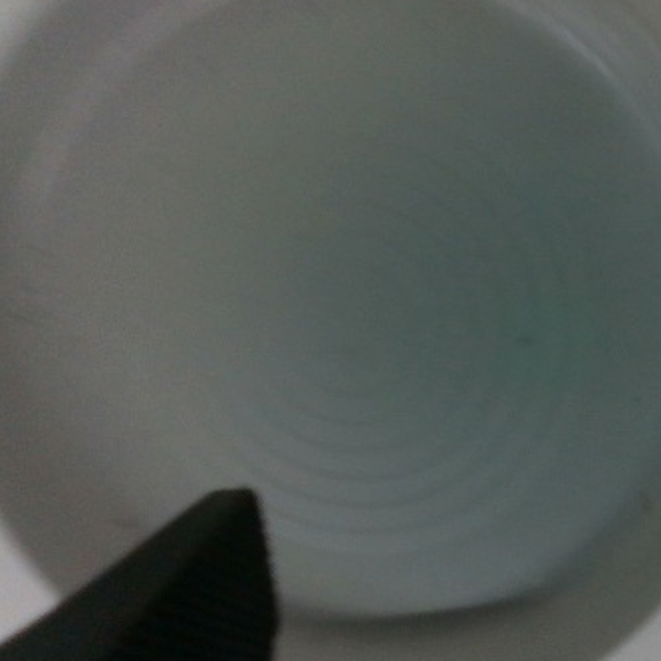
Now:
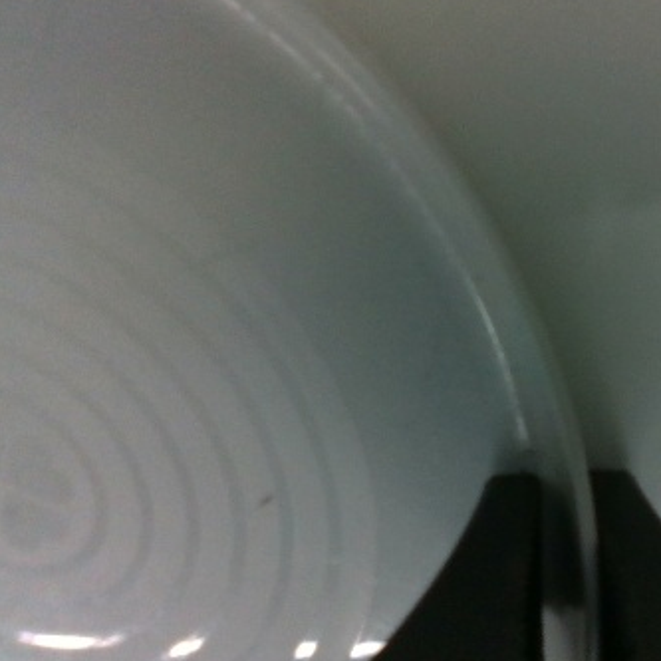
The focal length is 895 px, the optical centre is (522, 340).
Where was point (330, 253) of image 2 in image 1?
[539, 220]
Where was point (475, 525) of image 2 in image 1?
on the gripper
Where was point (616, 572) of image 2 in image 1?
on the gripper
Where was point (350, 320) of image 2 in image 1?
[548, 259]
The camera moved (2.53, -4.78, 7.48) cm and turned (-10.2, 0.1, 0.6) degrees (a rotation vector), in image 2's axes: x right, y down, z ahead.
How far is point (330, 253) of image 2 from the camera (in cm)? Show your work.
Same point in image 1: (539, 220)
Lens distortion: small
Without the rotation = (539, 220) rotated by (10.2, -0.1, -0.6) degrees = (536, 52)
Shift in x = 536 - 330 = 206 px
Pixels from centre = 536 - 522 = 14 px
Depth = (focal length * move right - pixels from centre * move ahead) / shift = (895 * 2.53 - 14 * 7.48) / 206 = (2264.35 - 104.72) / 206 = 2159.63 / 206 = 10.5 cm
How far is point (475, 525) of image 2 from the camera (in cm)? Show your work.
Same point in image 1: it moves with the camera, so can't triangulate
Estimated depth ~ 10.2 cm
